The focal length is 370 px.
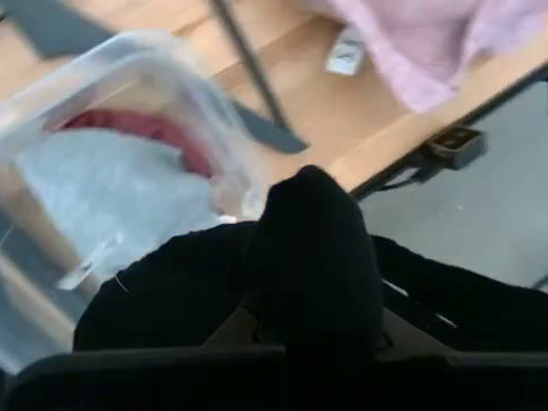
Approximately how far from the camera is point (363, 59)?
390 millimetres

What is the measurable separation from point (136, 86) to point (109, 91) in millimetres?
23

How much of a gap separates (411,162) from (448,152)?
42mm

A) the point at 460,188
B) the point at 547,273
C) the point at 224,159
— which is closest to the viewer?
the point at 224,159

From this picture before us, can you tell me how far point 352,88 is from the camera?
397mm

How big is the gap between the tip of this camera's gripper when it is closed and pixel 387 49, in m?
0.271

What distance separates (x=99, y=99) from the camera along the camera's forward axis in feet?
1.017

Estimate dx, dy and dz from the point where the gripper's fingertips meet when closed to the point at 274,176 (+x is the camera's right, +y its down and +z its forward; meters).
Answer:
(-0.007, -0.051, 0.285)

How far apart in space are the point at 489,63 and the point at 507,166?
156.8 centimetres

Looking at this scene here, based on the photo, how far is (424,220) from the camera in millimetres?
1679

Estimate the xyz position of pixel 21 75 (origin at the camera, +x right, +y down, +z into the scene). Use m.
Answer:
(-0.202, -0.103, 0.288)

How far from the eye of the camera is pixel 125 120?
0.320m

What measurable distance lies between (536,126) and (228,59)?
190.4 centimetres

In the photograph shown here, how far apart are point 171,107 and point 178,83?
2.2 cm

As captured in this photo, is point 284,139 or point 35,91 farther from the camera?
point 284,139

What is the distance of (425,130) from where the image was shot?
0.449 meters

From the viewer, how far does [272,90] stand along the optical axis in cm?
36.6

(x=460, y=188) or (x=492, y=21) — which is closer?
(x=492, y=21)

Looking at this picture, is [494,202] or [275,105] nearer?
[275,105]

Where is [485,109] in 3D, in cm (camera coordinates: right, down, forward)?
(26.6, -12.1, 47.0)

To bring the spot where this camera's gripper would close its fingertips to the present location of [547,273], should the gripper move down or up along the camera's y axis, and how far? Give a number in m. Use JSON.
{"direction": "down", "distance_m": 0.373}

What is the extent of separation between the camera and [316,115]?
15.45 inches

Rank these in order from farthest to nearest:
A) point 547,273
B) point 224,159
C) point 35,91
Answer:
point 547,273 > point 224,159 > point 35,91

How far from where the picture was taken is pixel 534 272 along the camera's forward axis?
6.882ft

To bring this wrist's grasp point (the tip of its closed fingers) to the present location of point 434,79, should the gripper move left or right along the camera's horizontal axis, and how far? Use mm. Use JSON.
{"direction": "right", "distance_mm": 137}

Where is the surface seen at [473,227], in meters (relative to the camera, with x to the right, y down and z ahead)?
(0.966, 0.108, 1.807)

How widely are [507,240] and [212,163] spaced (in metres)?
2.023
